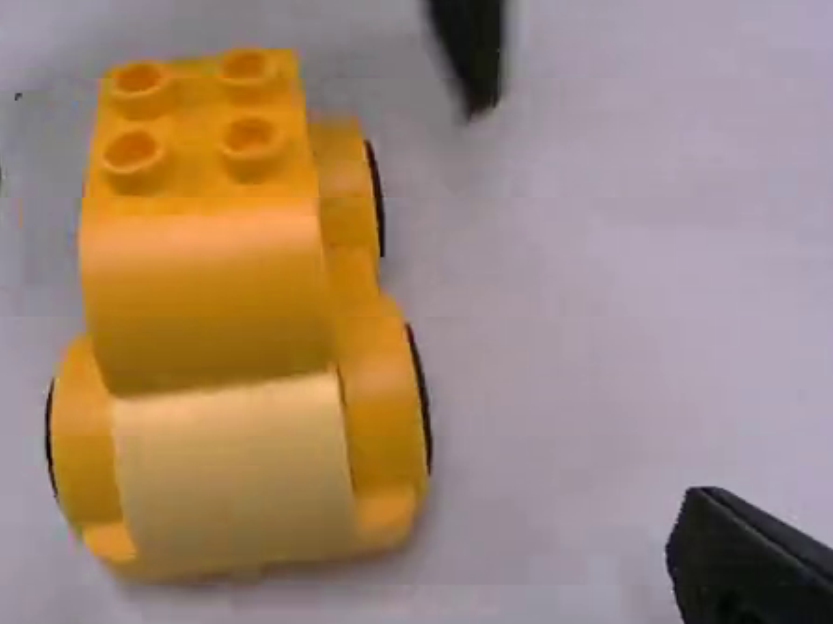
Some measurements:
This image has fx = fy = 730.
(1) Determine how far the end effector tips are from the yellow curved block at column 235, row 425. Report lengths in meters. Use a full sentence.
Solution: Measured from the fingertips, the yellow curved block at column 235, row 425 is 0.019 m away.
